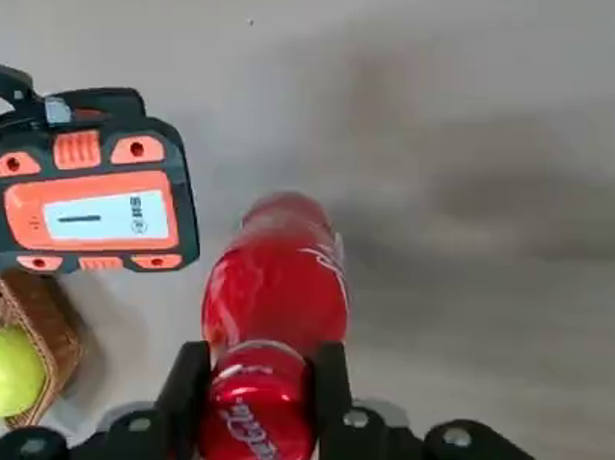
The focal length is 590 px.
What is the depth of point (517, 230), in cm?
40.7
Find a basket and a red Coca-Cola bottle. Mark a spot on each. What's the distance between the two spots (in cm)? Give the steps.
Basket: at (26, 303), depth ≈ 75.4 cm
Red Coca-Cola bottle: at (274, 301), depth ≈ 17.1 cm
Offset across the image ≈ 37.3 cm
Depth offset = 75.4 − 17.1 = 58.3 cm
Total distance = √(offset across the image² + depth offset²) = √(37.3² + 58.3²) = 69.2 cm
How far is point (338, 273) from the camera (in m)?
0.20
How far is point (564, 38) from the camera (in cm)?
37.4
